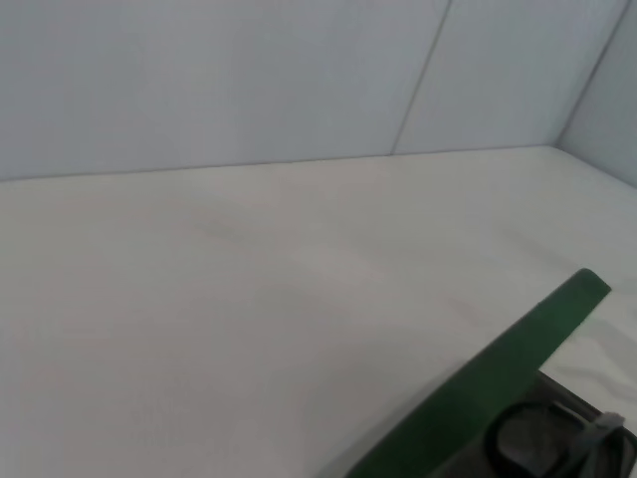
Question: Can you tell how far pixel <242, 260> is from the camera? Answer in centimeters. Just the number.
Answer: 36.1

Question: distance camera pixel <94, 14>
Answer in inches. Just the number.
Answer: 12.6

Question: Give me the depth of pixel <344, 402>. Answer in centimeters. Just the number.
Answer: 28.2

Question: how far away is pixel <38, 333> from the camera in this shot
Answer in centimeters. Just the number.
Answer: 26.3

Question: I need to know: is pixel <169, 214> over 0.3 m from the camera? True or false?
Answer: true

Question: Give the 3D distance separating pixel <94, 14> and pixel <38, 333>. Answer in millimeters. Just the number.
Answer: 169

